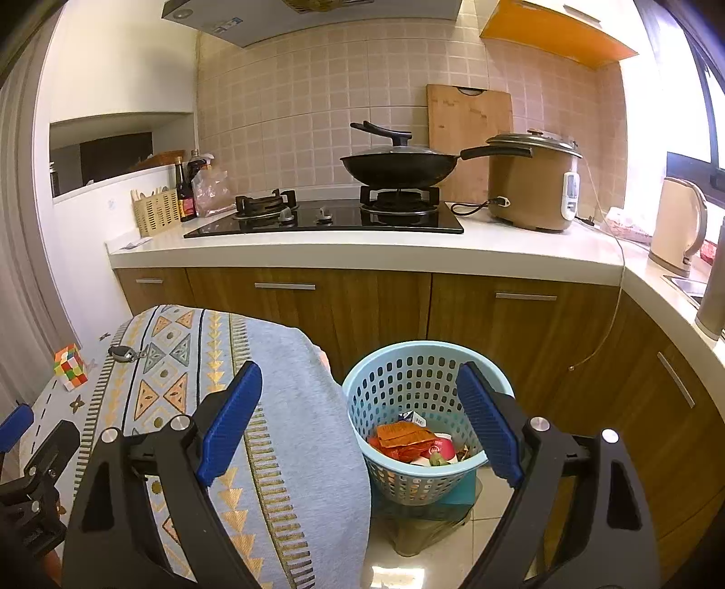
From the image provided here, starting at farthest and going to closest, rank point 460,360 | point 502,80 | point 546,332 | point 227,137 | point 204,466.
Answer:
point 227,137 → point 502,80 → point 546,332 → point 460,360 → point 204,466

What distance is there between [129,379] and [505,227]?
83.5 centimetres

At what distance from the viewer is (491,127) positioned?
0.779 metres

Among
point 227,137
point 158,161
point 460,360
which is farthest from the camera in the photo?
point 227,137

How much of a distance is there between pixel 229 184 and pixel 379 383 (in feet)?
3.480

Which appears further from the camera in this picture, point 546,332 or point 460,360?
point 546,332

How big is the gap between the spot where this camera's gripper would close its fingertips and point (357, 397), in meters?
0.345

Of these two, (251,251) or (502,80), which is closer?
(251,251)

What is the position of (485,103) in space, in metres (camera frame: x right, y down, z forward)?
(0.439, -0.679, 0.747)

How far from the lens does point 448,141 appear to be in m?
0.834

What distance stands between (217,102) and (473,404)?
1.389 meters

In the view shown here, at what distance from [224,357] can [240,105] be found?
1.079m

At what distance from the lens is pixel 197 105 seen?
0.909 m

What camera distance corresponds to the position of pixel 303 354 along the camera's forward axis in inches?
16.16

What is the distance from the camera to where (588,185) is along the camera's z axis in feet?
2.578

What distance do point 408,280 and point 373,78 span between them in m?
0.813

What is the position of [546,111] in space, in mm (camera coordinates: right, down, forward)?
(700, -696, 711)

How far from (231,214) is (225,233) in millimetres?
281

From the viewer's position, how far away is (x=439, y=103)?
0.785 m

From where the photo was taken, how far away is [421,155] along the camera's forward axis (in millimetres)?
552

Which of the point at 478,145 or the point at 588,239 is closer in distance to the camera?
the point at 588,239

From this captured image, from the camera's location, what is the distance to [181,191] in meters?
0.884

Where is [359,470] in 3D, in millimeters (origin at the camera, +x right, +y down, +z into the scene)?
(-2, 194, 266)

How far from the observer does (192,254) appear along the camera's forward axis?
1.893 feet

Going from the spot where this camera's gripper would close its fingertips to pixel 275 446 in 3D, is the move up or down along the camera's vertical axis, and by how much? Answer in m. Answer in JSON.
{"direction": "down", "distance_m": 0.134}

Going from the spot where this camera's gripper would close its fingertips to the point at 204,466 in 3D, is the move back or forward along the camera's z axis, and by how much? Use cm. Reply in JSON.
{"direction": "back", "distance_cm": 7.1}

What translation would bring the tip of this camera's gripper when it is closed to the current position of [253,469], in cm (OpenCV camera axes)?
(-11.6, 14.8, 10.8)
